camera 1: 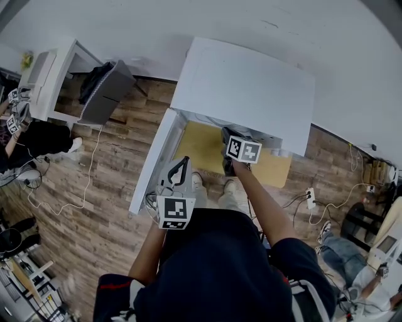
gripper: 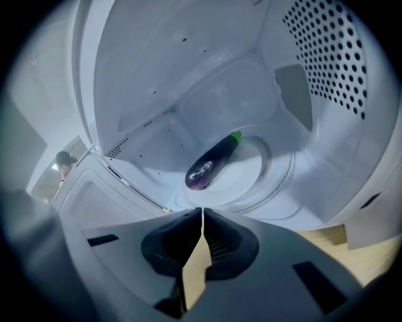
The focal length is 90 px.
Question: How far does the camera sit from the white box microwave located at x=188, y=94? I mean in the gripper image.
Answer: 0.240 m

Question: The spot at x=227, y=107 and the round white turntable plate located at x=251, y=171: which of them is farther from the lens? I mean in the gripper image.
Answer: The spot at x=227, y=107

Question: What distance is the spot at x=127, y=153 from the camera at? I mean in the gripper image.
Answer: 0.172 m

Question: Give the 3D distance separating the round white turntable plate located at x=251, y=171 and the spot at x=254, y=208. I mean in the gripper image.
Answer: 0.067 m

